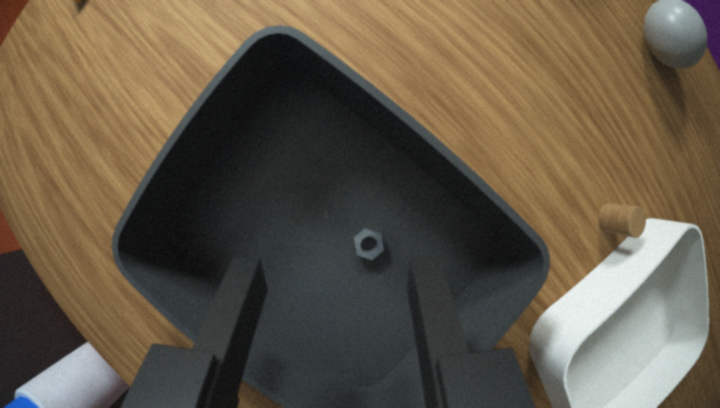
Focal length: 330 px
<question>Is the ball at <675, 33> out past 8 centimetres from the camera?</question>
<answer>yes</answer>
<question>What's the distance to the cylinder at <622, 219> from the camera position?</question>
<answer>18.3 centimetres</answer>
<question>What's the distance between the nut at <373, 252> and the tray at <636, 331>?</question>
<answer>27.1 centimetres</answer>
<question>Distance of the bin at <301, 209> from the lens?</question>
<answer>19.8 centimetres</answer>
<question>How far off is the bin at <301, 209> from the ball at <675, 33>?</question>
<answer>33.0 centimetres</answer>
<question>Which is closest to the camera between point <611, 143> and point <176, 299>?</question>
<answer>point <176, 299></answer>
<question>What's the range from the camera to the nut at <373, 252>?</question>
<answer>19.4 centimetres</answer>
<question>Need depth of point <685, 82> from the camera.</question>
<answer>20.9 centimetres</answer>
